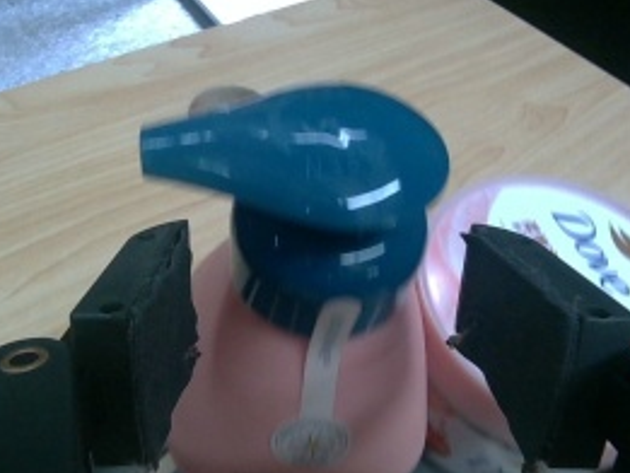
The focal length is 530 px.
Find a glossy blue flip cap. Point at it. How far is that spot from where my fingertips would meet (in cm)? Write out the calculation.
Where the fingertips would meet: pixel (324, 281), depth ≈ 11.4 cm
Glossy blue flip cap: pixel (324, 155), depth ≈ 8.1 cm
Ahead = object depth - fingertip depth = 8.1 - 11.4 = -3.3 cm
Right of the fingertips ≈ -0.3 cm
Down from the fingertips ≈ -2.1 cm
Straight-line distance = sqrt(ahead^2 + right^2 + down^2) = sqrt((-3.3)^2 + (-0.3)^2 + (-2.1)^2) = 3.9 cm
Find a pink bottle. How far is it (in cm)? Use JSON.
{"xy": [300, 433], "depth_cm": 11.4}
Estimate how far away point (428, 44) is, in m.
0.371
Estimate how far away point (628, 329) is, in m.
0.070
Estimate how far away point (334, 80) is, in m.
0.339
